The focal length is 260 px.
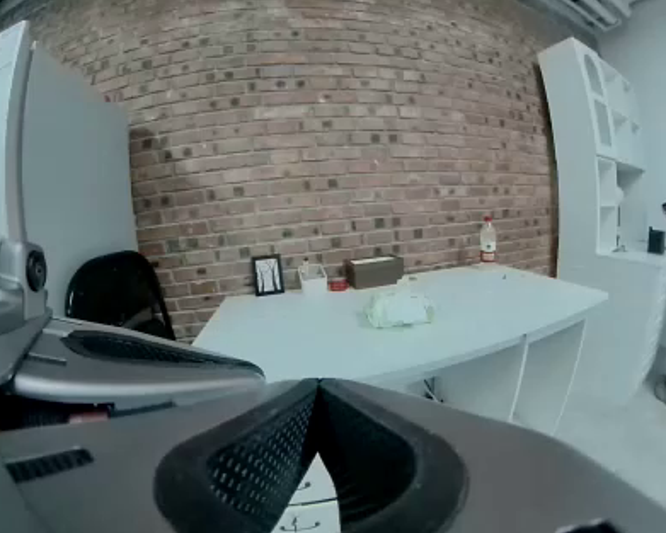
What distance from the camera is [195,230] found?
35.14 inches

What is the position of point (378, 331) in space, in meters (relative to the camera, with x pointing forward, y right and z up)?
(0.596, 0.109, -0.153)

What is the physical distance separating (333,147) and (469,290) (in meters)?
0.720

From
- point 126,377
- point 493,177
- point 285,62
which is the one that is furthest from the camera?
point 493,177

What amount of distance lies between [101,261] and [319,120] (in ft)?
2.884

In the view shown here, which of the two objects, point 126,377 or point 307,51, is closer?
point 126,377

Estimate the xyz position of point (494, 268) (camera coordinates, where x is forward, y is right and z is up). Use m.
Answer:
(1.024, 0.707, -0.010)

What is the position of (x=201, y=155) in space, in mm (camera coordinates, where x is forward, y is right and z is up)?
(846, -487, 411)

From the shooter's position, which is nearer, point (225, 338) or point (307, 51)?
point (225, 338)

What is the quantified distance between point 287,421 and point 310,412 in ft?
0.064

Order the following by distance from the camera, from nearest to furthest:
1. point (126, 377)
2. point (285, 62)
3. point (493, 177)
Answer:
point (126, 377), point (285, 62), point (493, 177)

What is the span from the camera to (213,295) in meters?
0.950

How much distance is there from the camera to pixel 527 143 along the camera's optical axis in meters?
1.114

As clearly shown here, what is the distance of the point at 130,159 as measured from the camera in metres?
0.785

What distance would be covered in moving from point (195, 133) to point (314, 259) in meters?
0.669

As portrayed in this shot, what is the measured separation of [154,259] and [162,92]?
0.657 metres

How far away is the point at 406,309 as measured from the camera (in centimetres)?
58.4

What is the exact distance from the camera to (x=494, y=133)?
1064 millimetres

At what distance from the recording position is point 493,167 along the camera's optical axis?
1.094 m

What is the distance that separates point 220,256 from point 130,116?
26.61 inches

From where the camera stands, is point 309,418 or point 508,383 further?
point 508,383

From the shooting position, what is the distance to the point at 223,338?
24.05 inches

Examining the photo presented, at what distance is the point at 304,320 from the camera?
2.275ft
